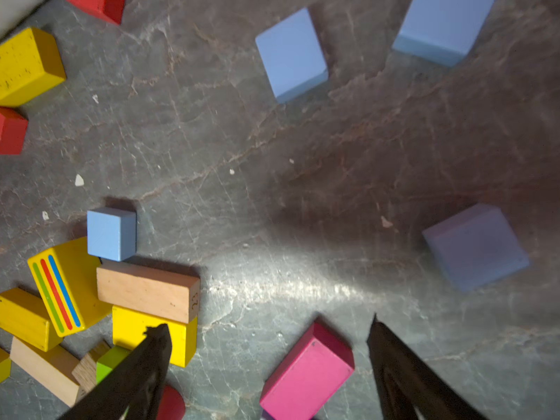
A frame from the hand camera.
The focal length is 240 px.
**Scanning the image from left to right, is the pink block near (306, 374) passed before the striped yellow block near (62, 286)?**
no

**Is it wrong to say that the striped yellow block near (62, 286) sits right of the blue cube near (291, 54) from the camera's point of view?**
yes

